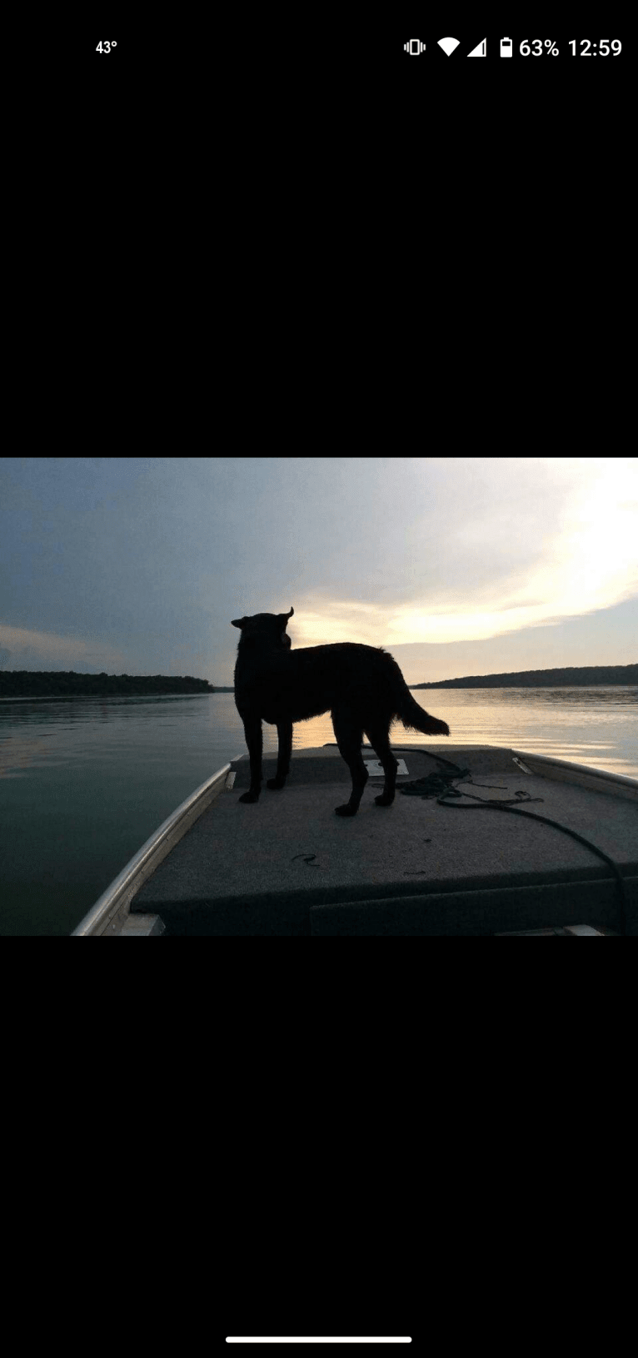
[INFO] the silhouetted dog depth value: 2.2 meters
